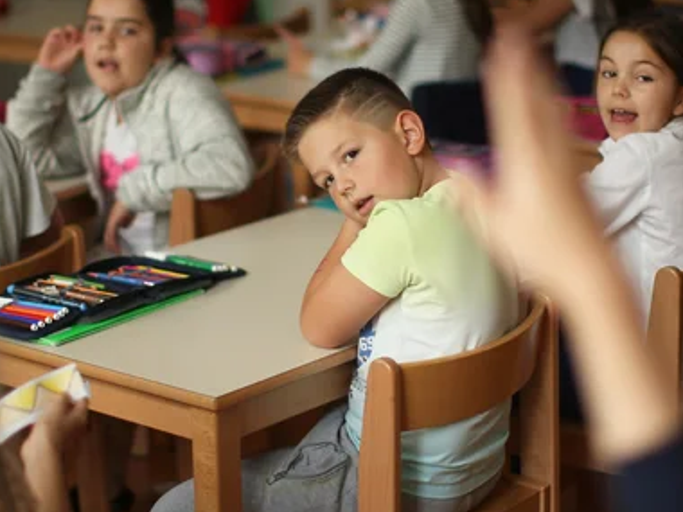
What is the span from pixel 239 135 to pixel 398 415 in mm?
1486

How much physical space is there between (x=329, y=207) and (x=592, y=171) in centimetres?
53

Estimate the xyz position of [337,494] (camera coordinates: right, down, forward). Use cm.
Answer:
(-1, 33, 233)

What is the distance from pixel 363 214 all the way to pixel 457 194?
0.16 meters

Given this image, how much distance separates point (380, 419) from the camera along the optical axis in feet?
7.01

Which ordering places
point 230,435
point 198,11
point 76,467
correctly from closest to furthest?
point 230,435 < point 76,467 < point 198,11

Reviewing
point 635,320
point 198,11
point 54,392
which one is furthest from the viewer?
point 198,11

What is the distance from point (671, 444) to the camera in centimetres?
89

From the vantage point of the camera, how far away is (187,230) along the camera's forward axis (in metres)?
3.31

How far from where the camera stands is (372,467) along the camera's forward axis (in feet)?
7.20

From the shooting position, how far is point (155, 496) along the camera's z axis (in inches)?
135

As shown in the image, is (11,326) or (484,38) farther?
(484,38)

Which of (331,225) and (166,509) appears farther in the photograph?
(331,225)

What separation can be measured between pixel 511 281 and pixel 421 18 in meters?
2.11

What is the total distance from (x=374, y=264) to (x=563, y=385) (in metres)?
0.69

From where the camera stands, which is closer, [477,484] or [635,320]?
[635,320]

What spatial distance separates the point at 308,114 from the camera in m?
2.45

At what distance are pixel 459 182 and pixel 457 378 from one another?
345 mm

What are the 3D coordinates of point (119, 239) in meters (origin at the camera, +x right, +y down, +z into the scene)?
(-0.47, -0.03, 3.55)

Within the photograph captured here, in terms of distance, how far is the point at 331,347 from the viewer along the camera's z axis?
7.86ft

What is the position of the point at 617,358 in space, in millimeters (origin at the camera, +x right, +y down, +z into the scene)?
(139, 52, 846)

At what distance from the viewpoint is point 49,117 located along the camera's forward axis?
3.59 metres

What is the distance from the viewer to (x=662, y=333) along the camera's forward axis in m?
2.56
